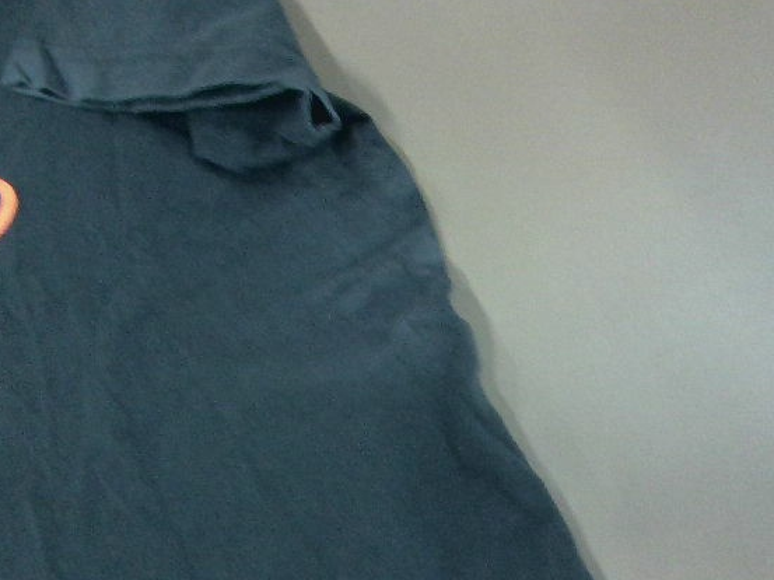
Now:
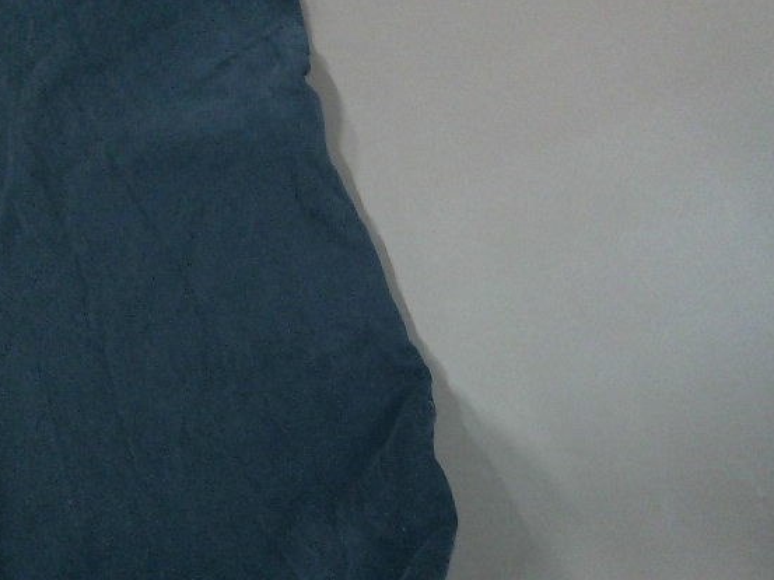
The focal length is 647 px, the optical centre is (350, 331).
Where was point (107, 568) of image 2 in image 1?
out of view
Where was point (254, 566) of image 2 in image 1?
out of view
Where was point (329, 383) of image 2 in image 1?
out of view
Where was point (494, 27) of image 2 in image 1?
[740, 340]
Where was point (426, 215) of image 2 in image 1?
out of view
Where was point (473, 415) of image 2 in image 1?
out of view
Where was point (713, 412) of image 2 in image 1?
out of view
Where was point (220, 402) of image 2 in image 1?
out of view
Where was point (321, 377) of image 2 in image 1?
out of view
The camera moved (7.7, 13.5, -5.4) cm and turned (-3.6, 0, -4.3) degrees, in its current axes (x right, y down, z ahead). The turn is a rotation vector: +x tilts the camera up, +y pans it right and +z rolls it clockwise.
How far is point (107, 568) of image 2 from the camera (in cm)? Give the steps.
In image 1: out of view, so can't triangulate
Depth ≈ 25.0 cm
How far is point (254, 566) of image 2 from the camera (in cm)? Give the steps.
In image 1: out of view, so can't triangulate
Depth ≈ 24.2 cm
